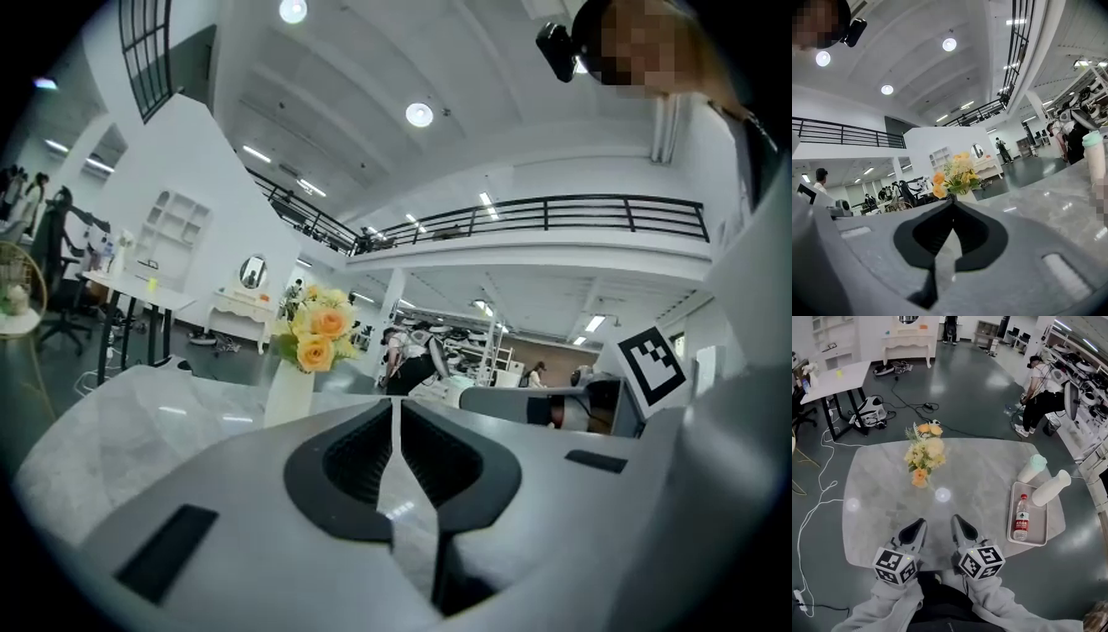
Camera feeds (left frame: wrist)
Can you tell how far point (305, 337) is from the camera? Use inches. about 7.8 in
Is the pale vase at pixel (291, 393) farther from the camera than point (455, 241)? no
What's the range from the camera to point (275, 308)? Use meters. about 3.141 m
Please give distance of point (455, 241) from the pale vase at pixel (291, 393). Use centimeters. about 333.3 cm
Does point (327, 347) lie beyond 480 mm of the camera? no
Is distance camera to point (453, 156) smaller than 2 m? no
